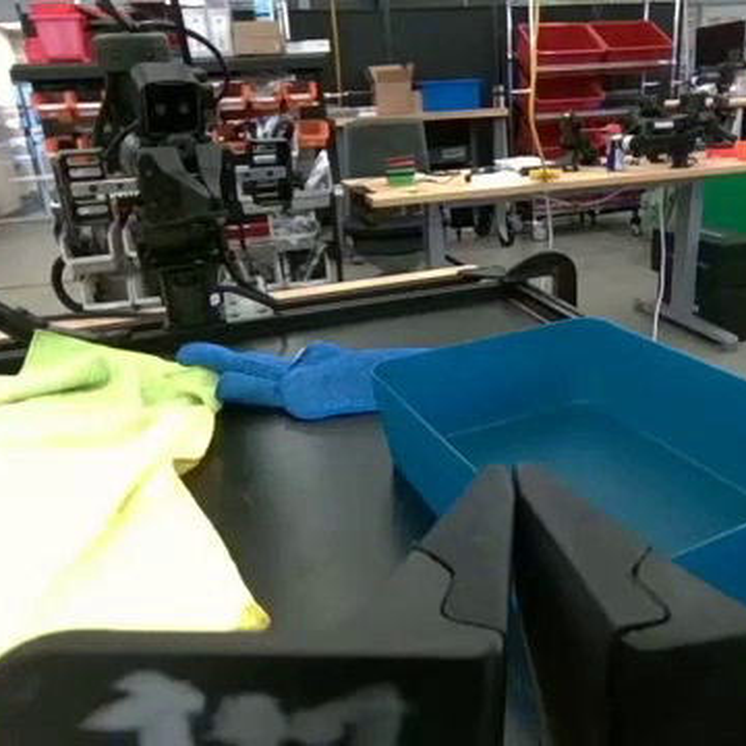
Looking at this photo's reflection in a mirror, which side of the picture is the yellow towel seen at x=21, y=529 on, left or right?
right
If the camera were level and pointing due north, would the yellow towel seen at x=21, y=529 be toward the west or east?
west
